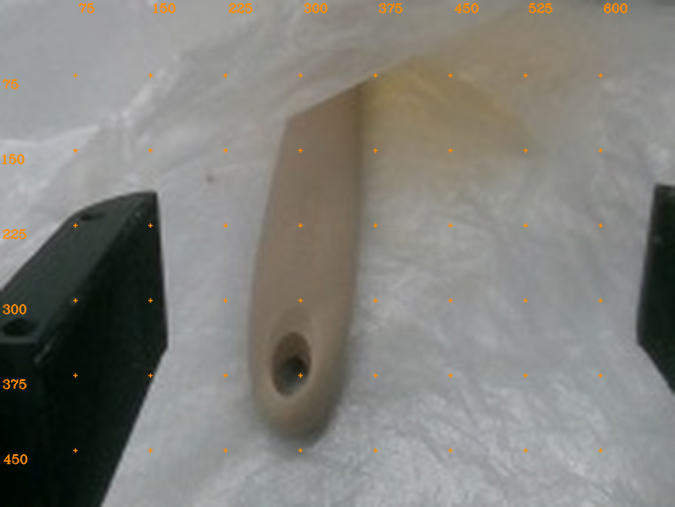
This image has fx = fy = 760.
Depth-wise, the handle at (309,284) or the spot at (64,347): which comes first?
the spot at (64,347)

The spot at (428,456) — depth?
approximately 15.5 centimeters

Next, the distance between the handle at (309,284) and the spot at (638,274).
approximately 7.7 centimeters

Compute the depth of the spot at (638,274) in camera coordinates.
approximately 17.9 centimeters

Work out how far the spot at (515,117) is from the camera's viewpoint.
approximately 21.0 centimeters

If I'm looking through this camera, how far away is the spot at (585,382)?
approximately 16.3 centimeters

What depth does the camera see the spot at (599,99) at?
approximately 21.4 centimeters

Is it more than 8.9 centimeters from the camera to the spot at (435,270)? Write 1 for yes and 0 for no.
1

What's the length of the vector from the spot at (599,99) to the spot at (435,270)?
approximately 7.8 centimeters

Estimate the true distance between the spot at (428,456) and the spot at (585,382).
approximately 3.8 centimeters

